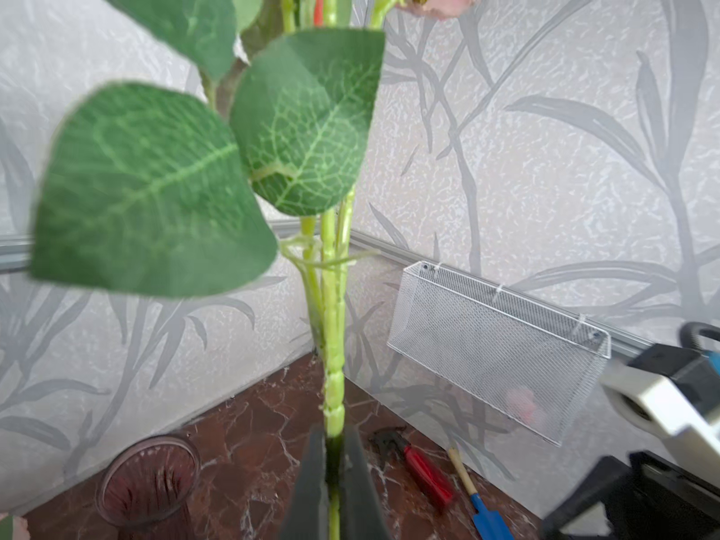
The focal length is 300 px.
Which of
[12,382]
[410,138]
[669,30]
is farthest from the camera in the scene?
[410,138]

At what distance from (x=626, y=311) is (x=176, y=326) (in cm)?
80.8

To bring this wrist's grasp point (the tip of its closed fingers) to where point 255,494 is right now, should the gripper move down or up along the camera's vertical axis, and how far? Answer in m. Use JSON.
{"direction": "down", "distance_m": 0.322}

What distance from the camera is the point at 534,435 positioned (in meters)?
0.660

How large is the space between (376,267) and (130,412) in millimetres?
608

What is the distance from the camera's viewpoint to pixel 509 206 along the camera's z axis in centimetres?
62.2

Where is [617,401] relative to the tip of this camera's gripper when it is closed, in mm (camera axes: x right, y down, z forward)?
(178, 31, 121)

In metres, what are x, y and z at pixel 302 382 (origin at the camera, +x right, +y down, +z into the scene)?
(-0.155, 0.279, 0.797)

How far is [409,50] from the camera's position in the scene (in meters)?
0.680

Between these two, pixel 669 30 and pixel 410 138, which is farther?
pixel 410 138

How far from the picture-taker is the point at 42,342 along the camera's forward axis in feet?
1.315

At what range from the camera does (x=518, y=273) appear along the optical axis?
0.632 m

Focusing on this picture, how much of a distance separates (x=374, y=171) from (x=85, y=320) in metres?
0.649

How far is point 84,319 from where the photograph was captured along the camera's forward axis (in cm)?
43.5

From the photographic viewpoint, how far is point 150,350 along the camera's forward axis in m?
0.537

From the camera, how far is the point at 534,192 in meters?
0.595

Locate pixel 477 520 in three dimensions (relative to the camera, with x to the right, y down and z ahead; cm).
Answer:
(21.4, 43.4, 58.1)

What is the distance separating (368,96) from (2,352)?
58.4 cm

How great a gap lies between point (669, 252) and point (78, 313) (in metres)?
0.916

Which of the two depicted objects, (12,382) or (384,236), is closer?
(12,382)

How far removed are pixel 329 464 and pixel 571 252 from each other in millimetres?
634

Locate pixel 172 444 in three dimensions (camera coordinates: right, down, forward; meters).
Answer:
(-0.229, 0.198, 0.351)

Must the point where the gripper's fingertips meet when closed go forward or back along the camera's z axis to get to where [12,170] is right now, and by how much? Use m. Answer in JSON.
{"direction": "forward", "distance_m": 0.232}

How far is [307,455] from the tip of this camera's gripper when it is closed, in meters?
0.018

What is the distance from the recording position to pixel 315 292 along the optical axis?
0.271ft

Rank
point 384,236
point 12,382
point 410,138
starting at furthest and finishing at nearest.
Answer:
point 384,236 → point 410,138 → point 12,382

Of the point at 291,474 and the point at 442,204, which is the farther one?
the point at 442,204
